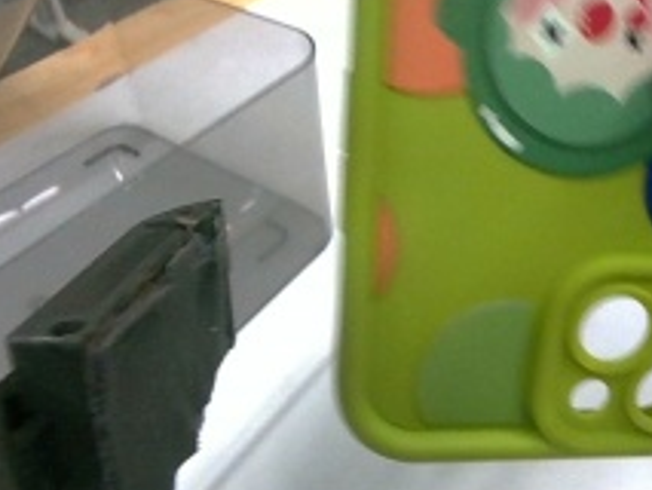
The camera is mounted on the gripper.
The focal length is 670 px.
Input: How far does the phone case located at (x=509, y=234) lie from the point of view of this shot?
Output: 0.114 meters
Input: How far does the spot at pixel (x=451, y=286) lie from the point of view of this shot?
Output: 0.117 meters
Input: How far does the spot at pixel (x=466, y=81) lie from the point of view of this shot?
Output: 0.103 meters
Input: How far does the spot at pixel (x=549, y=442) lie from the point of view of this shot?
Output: 0.129 meters
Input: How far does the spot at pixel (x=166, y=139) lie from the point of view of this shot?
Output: 0.384 meters
